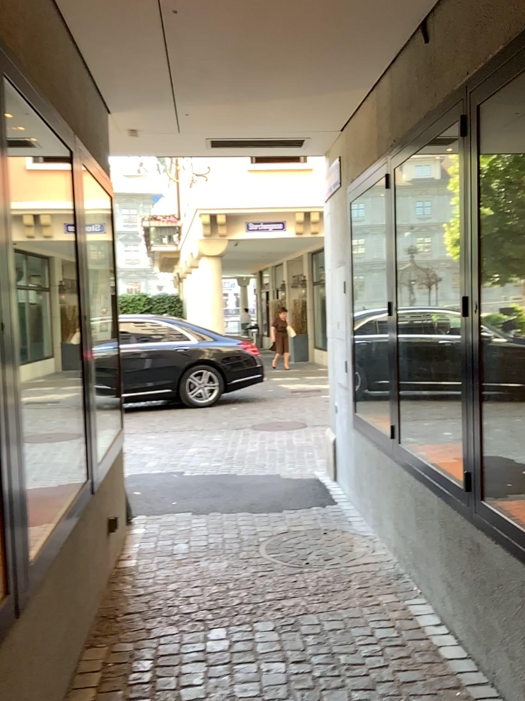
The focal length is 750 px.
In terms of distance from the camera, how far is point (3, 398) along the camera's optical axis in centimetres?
207

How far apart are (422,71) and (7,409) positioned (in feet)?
7.54

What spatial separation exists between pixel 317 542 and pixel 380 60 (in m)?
2.65

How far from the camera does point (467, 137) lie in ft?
9.42

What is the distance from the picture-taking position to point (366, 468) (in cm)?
442

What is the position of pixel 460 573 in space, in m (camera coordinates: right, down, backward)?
(0.80, 0.90, -2.97)

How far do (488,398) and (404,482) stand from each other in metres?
1.06

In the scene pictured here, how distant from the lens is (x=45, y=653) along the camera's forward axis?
248cm

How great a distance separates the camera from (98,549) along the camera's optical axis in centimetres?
349

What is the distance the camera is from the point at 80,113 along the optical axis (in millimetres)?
3442

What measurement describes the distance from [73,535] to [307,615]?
3.66 ft

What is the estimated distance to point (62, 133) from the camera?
10.4 feet

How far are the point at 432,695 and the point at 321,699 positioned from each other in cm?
39

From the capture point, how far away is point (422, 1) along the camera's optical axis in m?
2.95

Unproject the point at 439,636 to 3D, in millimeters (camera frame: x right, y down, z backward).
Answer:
(734, 1184, -3054)

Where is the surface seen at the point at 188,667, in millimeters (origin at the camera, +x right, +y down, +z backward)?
(-287, 1233, -2901)

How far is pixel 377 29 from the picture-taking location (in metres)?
3.21

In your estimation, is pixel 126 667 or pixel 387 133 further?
pixel 387 133

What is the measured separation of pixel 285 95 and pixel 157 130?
3.89 ft
